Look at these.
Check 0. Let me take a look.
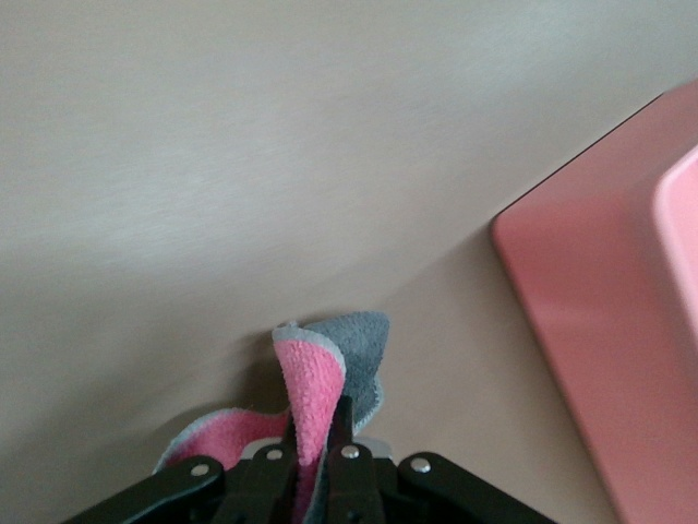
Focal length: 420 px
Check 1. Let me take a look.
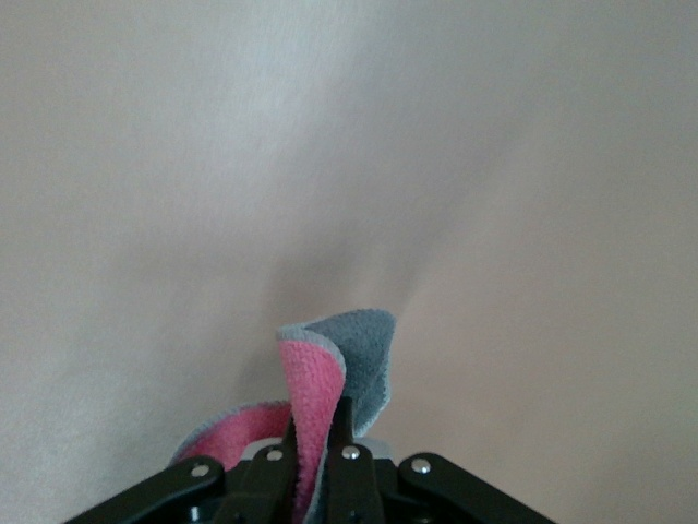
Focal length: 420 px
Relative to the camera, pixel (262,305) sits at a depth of 0.250 metres.
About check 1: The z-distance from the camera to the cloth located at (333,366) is 0.153 metres.
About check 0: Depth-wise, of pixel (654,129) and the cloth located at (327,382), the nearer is the cloth located at (327,382).
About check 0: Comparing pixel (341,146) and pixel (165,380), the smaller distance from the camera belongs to pixel (165,380).
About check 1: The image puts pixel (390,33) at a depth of 0.245 metres.
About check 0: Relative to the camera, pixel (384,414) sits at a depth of 0.222 metres.
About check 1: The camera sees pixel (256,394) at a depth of 0.256 metres.
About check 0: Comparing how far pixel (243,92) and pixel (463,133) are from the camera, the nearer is pixel (243,92).
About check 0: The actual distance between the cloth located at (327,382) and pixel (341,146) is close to 0.125 metres.
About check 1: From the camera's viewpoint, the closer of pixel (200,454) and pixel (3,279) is pixel (200,454).
